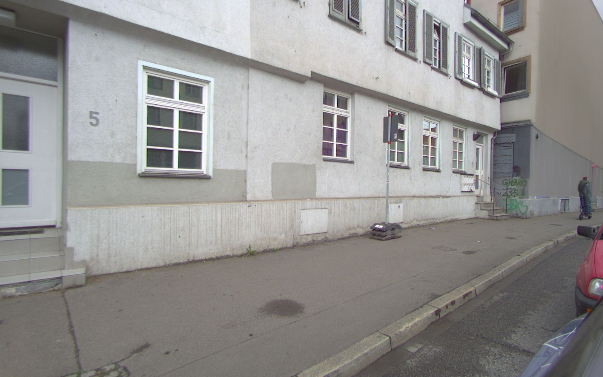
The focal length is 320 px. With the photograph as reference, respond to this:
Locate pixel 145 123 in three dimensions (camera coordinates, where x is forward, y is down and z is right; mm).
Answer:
(4960, -981, -2442)

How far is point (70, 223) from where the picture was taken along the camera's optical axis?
4153mm

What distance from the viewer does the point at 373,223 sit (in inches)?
329

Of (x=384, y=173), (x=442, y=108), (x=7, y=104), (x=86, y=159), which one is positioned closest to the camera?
(x=86, y=159)

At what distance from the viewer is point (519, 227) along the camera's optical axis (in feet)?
33.5

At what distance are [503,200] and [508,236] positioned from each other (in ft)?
21.8

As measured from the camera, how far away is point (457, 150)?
12.0m

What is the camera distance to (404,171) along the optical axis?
952 centimetres

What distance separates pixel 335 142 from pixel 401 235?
2.79 m

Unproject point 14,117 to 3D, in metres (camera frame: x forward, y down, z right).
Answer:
(5.57, -1.20, -5.07)

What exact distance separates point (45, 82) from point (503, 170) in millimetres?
15977

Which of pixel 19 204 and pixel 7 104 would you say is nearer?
pixel 19 204

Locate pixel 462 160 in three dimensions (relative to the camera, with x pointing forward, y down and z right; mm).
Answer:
(12284, -1026, 6128)

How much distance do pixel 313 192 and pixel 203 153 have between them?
8.49ft

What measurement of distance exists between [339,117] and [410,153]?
2.92 metres

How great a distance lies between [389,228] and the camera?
25.1 feet

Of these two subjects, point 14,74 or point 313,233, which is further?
point 313,233

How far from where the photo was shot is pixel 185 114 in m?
5.35

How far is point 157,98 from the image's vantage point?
5.06 metres

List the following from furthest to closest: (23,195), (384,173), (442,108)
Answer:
(442,108) > (384,173) > (23,195)

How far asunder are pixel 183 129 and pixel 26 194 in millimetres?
2442

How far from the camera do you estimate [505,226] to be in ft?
33.9
